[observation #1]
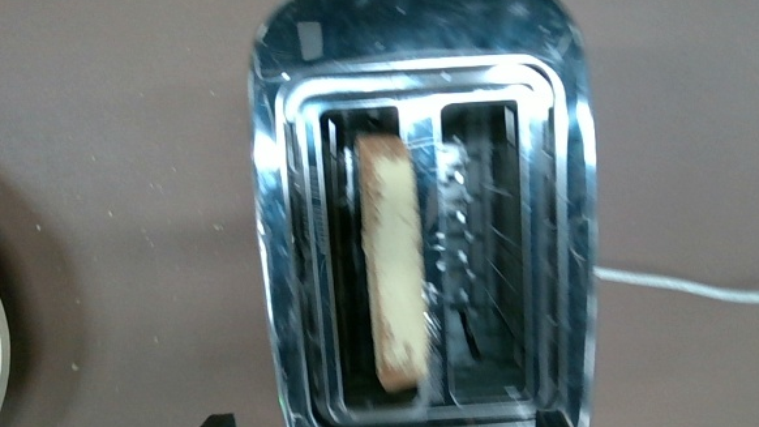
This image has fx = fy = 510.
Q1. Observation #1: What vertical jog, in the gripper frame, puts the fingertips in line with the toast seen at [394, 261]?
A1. Up 4.4 cm

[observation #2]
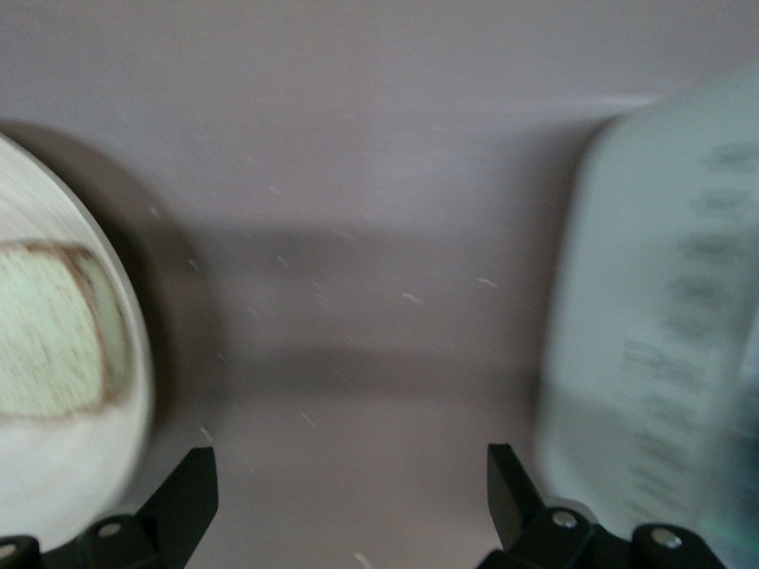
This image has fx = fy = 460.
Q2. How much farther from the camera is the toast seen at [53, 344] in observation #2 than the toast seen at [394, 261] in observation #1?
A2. 8.4 cm

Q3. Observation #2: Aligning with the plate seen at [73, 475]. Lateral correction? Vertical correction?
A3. Left 19.9 cm / down 8.5 cm

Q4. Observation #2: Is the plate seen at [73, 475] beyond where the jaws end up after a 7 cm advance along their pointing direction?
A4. Yep

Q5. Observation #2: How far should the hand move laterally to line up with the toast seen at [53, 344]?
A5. Left 20.1 cm

